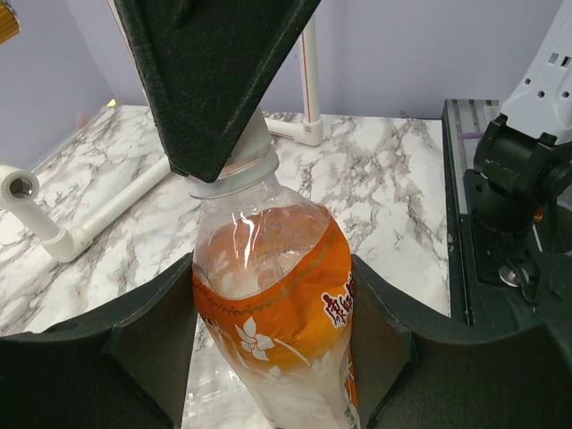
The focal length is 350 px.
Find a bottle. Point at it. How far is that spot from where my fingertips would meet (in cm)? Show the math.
Where the fingertips would meet: at (273, 263), depth ≈ 14.9 cm
Bottle: at (273, 285), depth ≈ 10.5 cm
Ahead = object depth − fingertip depth = 10.5 − 14.9 = -4.4 cm
Right of the fingertips ≈ 0.2 cm
Down from the fingertips ≈ 0.1 cm
Straight-line distance = √(ahead² + right² + down²) = √((-4.4)² + 0.2² + 0.1²) = 4.4 cm
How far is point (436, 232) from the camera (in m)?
0.46
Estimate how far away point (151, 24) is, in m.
0.07
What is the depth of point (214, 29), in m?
0.08
